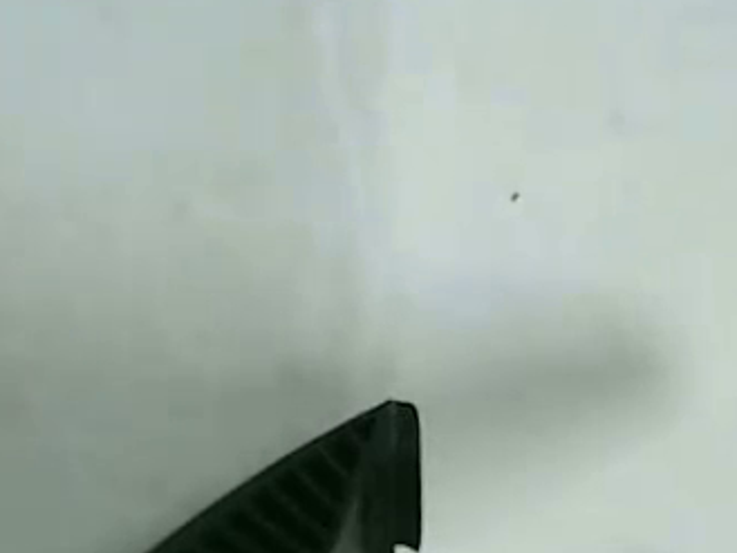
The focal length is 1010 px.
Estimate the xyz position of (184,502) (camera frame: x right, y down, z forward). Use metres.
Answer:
(-0.022, 0.028, 0.126)

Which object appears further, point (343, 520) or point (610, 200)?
point (610, 200)

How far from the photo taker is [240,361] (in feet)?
0.42

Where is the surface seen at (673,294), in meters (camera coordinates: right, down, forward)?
(0.043, 0.003, 0.139)

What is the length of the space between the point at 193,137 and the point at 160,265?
1.6 cm

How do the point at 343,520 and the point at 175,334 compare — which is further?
the point at 175,334

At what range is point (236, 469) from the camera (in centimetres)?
12.8

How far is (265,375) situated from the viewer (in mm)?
128

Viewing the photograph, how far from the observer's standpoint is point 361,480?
11.0cm

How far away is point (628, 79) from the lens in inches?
5.39

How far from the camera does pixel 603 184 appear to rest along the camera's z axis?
0.14 meters

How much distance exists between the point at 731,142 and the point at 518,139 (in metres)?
0.03

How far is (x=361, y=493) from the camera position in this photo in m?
0.11

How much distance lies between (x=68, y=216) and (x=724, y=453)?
0.09 metres

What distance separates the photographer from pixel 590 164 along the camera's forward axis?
0.446ft

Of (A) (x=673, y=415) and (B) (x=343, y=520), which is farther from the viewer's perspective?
(A) (x=673, y=415)

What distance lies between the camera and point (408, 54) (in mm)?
131

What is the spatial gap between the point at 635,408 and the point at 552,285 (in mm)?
21

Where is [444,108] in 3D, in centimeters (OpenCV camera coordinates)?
(1.0, -2.2, 13.2)

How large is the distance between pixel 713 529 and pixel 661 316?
32 mm
